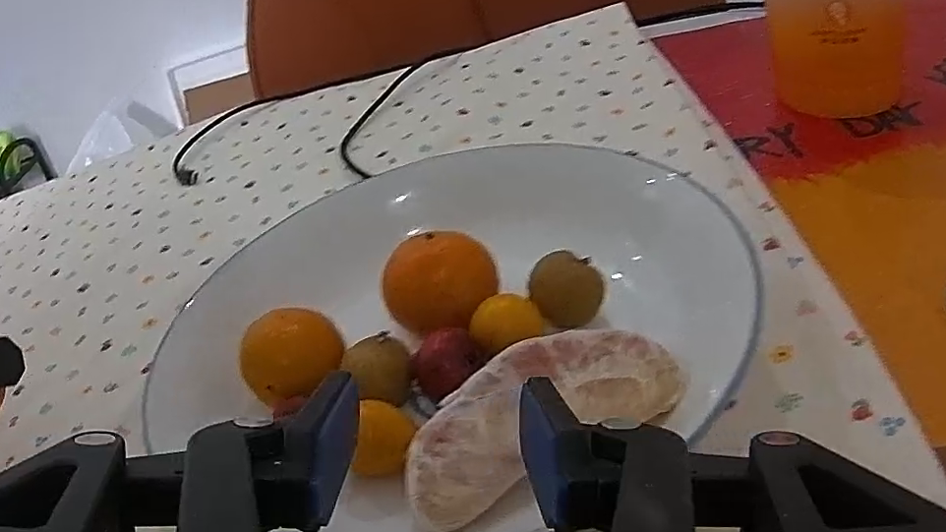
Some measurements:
the depth at the brownish round fruit at [564, 286]? Give it in inches. No need to be exact. Format: JSON
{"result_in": 10}

i need the depth for the white plate
Give it in inches. No need to be exact. Format: JSON
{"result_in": 10}

Could you tell me the width of the brownish round fruit at [564, 286]? Give it in inches. No need to be exact. Format: JSON
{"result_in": 1}

